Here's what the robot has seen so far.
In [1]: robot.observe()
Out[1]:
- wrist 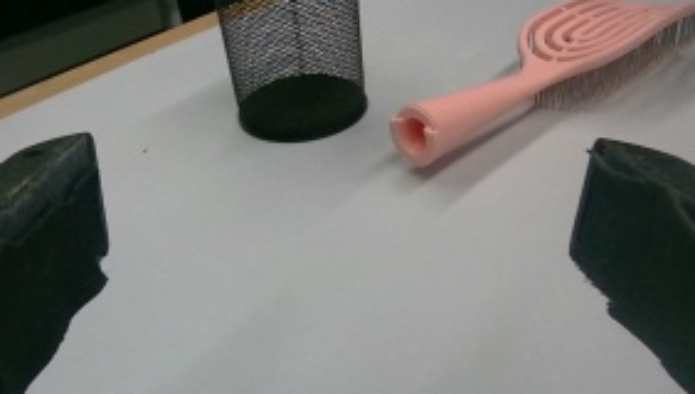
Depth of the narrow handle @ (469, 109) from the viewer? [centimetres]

26.7

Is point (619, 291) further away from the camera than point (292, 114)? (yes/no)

no

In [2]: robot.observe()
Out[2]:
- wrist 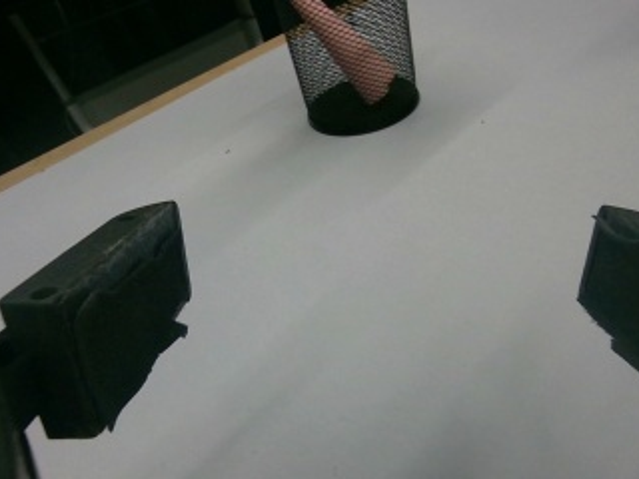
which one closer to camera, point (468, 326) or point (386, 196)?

point (468, 326)

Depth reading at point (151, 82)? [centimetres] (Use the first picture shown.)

40.9

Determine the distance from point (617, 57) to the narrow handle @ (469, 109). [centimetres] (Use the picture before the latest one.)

11.0

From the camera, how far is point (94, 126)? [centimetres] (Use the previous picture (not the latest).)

35.5

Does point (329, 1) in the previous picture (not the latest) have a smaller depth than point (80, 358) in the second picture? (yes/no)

no

